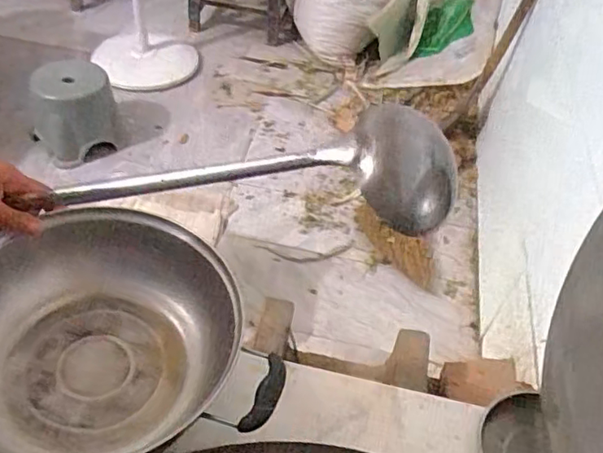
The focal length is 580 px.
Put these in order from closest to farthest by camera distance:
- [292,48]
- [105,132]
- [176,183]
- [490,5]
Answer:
[176,183], [105,132], [490,5], [292,48]

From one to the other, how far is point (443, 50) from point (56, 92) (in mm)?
1355

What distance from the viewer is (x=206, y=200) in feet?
4.276

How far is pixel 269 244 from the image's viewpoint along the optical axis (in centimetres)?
162.9

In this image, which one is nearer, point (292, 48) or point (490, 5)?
point (490, 5)

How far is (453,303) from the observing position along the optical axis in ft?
5.060

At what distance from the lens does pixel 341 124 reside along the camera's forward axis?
6.793 feet

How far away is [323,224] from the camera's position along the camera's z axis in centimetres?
170.3

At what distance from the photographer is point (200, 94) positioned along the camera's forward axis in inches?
81.59

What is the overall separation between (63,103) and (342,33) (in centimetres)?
105.8

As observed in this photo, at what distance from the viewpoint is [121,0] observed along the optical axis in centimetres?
228.8

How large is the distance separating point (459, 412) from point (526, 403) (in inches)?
2.44

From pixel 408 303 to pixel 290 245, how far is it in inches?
14.01

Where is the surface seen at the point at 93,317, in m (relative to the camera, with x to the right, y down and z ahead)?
(-0.212, 0.092, 0.588)

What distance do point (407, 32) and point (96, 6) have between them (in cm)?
126.8

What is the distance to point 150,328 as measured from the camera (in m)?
0.588

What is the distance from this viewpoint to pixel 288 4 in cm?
231.2

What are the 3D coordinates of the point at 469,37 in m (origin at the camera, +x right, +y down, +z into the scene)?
(0.605, -0.681, 2.135)

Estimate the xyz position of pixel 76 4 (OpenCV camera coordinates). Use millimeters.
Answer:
(-944, -929, 2412)

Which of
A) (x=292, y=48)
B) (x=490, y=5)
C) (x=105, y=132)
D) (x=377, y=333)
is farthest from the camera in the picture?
(x=292, y=48)

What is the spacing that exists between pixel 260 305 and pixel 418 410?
1.334 ft

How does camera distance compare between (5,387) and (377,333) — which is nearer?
(5,387)

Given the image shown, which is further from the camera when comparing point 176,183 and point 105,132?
point 105,132
